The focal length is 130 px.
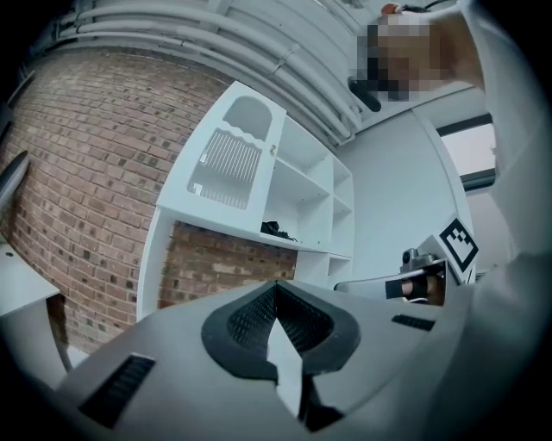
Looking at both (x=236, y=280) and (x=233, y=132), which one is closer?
(x=233, y=132)

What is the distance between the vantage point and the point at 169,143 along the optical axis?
1.722 ft

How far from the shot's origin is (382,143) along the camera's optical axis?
1.053m

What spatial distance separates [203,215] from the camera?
1.051 ft

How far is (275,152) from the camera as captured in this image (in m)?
0.485

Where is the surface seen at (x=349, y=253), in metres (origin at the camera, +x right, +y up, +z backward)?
(0.489, -0.234, -0.776)

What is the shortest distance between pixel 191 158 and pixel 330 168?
0.759m

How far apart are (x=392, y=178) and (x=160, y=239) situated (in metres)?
1.622

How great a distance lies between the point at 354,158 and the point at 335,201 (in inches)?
39.54

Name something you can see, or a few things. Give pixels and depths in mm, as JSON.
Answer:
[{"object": "door", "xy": [232, 164], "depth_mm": 395}]

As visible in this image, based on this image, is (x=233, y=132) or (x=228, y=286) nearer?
(x=233, y=132)

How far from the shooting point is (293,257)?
2.954 ft

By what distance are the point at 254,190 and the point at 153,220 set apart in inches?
11.73

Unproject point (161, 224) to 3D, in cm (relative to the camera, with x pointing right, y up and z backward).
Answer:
(-32.7, -1.8, -30.5)

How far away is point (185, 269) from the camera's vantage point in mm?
521

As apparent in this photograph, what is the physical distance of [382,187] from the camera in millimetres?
1007

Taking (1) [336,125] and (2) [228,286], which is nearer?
(2) [228,286]

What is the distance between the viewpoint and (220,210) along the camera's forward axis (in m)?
0.347
